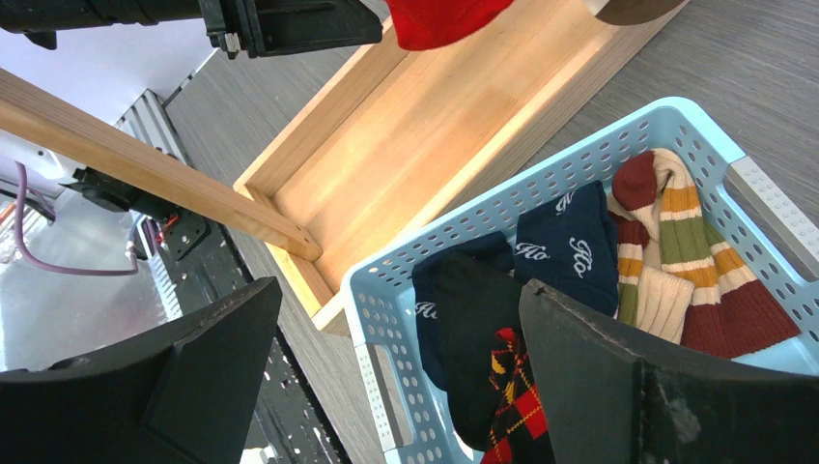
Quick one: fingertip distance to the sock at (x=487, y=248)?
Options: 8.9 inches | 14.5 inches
8.9 inches
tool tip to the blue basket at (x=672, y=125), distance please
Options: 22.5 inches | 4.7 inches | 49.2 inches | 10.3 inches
10.3 inches
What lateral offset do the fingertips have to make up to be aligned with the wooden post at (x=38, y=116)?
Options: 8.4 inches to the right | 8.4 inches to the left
8.4 inches to the left
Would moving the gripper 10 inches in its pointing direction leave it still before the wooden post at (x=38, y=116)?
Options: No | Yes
No
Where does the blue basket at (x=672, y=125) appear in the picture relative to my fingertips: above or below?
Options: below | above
above
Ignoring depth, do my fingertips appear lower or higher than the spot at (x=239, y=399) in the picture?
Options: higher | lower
higher
